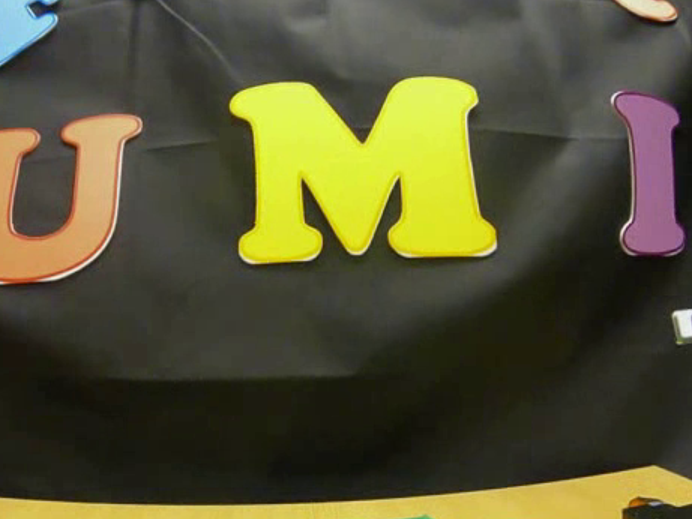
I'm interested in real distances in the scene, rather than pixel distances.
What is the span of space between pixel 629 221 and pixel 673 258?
0.351 ft

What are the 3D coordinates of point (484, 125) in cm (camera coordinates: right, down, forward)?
(19.3, -21.7, 63.0)

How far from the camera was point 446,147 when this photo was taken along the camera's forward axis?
2.041 feet

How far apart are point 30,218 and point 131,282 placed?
19.1 centimetres

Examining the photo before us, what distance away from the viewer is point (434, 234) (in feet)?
1.979

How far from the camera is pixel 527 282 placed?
60.3 centimetres

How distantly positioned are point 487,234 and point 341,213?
0.619 ft

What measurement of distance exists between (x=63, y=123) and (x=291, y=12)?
1.232 ft

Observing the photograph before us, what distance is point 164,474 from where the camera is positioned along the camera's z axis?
1.719ft

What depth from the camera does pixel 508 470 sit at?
1.916 feet

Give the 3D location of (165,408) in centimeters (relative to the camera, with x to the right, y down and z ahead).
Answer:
(-22.3, 20.6, 53.7)

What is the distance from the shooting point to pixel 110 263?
55.9cm

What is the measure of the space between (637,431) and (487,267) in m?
0.369

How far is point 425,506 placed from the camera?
49.8cm

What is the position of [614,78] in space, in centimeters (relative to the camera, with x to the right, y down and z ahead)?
(44.6, -36.2, 65.5)

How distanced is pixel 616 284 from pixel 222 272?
0.541 meters

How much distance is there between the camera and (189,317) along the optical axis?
0.560m

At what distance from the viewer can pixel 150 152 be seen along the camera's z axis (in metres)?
0.593
